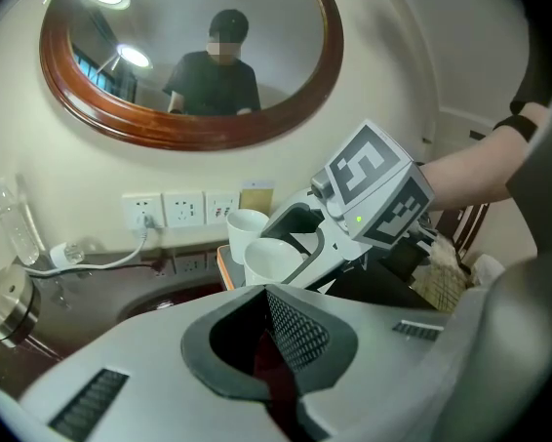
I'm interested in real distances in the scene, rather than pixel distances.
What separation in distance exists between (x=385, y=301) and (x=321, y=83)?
2.047 feet

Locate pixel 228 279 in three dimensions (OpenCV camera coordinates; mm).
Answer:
(-85, 109, 254)

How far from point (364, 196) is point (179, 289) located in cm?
54.5

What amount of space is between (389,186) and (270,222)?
0.168 m

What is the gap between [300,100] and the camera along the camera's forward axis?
315mm

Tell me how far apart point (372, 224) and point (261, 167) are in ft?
1.091

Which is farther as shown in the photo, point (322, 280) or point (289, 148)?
point (289, 148)

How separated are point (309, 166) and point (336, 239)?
0.385 meters

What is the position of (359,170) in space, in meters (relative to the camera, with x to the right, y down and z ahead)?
(0.065, -0.038, 0.102)

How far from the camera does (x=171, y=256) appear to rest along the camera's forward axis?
1.142ft

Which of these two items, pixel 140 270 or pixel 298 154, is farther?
pixel 298 154

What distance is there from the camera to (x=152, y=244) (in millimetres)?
303

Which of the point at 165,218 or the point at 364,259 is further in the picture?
the point at 165,218

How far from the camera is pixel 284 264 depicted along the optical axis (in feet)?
0.676

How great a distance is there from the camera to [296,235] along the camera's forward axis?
50.4 centimetres

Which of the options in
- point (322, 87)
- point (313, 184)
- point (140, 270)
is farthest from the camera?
point (322, 87)

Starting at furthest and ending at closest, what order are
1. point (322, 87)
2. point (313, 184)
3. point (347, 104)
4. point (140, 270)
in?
point (347, 104) > point (322, 87) > point (140, 270) > point (313, 184)

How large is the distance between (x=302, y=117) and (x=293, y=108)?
3.8cm

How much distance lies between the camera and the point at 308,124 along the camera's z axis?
383 mm

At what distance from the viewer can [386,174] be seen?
3.26 inches

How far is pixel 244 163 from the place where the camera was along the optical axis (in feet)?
1.124

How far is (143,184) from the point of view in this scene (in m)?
0.237

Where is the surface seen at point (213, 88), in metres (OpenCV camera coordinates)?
(-0.122, -0.264, 0.211)
